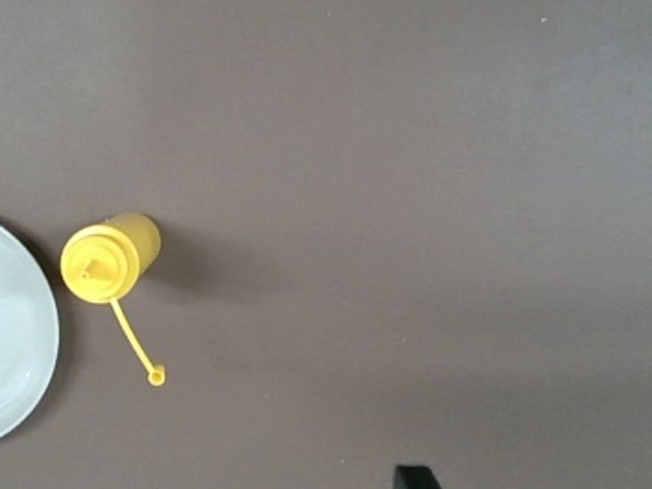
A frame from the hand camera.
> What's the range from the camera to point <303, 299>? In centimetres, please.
About 57.7 cm.
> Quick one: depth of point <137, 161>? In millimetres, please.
Looks like 549 mm.
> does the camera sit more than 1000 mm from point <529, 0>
No.
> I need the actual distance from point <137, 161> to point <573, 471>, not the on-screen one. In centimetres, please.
About 43.8 cm, straight-line.
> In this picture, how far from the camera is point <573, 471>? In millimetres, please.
I'd estimate 623 mm.
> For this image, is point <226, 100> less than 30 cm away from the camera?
No.
